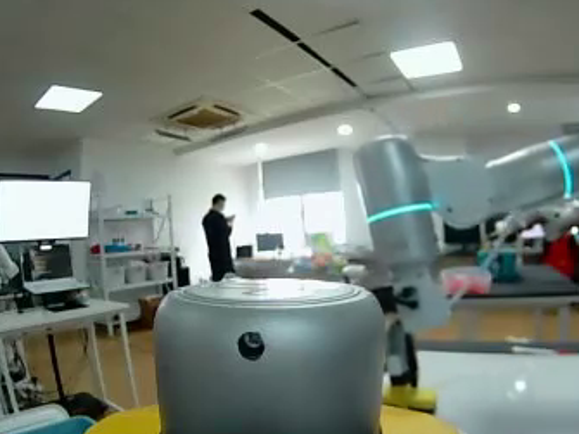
closer one (pixel (218, 40), pixel (116, 89)): pixel (218, 40)
closer one (pixel (85, 19), pixel (57, 73)): pixel (85, 19)
closer one (pixel (521, 132), pixel (82, 192)): pixel (82, 192)
camera range to pixel (256, 113): 15 ft
line length pixel (218, 40) to pixel (82, 192): 5 ft
pixel (256, 113) → pixel (85, 19) length: 9 ft
